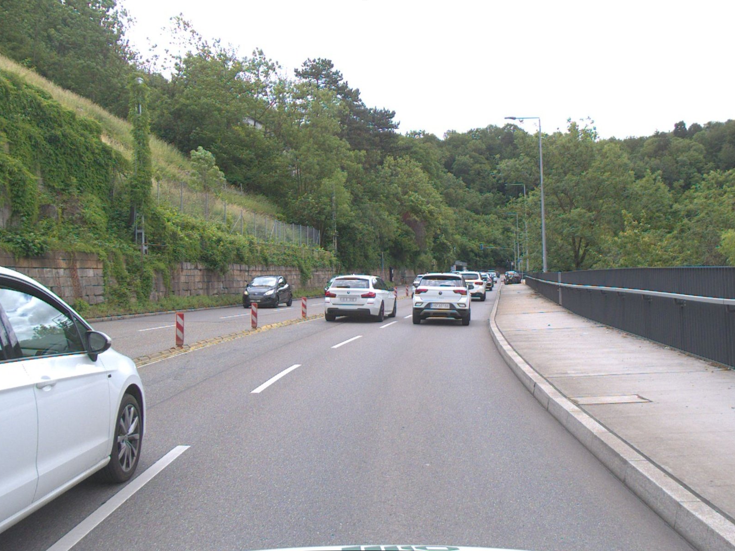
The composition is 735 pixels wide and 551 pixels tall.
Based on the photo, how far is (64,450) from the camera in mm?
4173

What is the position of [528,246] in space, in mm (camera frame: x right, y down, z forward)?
(10518, -1784, 48627)

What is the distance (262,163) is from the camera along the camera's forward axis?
68343 millimetres

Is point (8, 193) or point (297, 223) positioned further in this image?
point (297, 223)

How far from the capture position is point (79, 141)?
88.9 ft

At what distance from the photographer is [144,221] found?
29.6 m

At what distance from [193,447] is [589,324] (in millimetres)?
13492

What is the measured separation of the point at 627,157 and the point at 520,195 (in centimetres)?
1823

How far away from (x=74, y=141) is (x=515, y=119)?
2687cm

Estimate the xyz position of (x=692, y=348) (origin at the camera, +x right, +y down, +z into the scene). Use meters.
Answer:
(5.07, 1.09, 11.63)

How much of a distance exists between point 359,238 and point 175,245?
33.1 m

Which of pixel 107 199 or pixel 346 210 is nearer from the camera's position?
pixel 107 199

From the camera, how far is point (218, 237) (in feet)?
114

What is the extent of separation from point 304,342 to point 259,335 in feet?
7.59

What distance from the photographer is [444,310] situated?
871 inches

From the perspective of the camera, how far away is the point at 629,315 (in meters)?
15.5

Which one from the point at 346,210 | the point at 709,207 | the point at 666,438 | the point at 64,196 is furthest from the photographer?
the point at 346,210

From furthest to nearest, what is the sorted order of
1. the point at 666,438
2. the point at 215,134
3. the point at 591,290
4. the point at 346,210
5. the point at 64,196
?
1. the point at 215,134
2. the point at 346,210
3. the point at 64,196
4. the point at 591,290
5. the point at 666,438

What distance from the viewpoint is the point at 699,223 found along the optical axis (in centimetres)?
3784

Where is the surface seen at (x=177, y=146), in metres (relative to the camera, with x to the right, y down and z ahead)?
(-16.76, -10.84, 65.27)

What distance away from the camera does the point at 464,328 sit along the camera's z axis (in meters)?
21.6

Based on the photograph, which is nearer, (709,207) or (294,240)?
(709,207)

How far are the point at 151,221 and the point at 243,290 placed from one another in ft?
29.2
